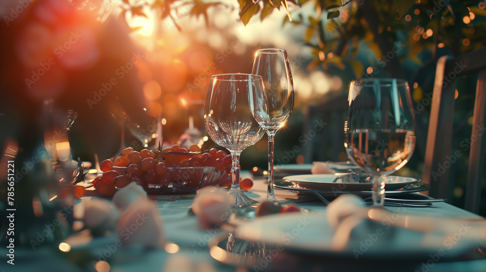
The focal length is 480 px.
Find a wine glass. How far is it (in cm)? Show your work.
Location: (272, 98)
Opposite edges: (270, 200), (273, 48)
Apparent size = √((273 − 270)² + (200 − 48)²) = 152 px
Physical size ≈ 26.1 cm
Depth = focal length × physical size / apparent size = 480 × 26.1 / 152 = 82.4 cm
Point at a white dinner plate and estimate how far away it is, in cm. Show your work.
Location: (332, 186)
Opposite edges: (278, 182), (419, 181)
Apparent size = √((419 − 278)² + (182 − 181)²) = 141 px
Physical size ≈ 23.2 cm
Depth = focal length × physical size / apparent size = 480 × 23.2 / 141 = 79.0 cm
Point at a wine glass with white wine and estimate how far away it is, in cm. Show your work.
Location: (380, 128)
Opposite edges: (379, 205), (380, 78)
Apparent size = √((380 − 379)² + (205 − 78)²) = 127 px
Physical size ≈ 16.2 cm
Depth = focal length × physical size / apparent size = 480 × 16.2 / 127 = 61.2 cm
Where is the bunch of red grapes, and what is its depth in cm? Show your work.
Location: (164, 169)
Opposite edges: (93, 180), (250, 179)
Apparent size = √((250 − 93)² + (180 − 179)²) = 157 px
Physical size ≈ 27.1 cm
Depth = focal length × physical size / apparent size = 480 × 27.1 / 157 = 82.9 cm
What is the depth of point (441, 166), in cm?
117.3
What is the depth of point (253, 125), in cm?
80.0
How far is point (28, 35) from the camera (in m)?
0.544
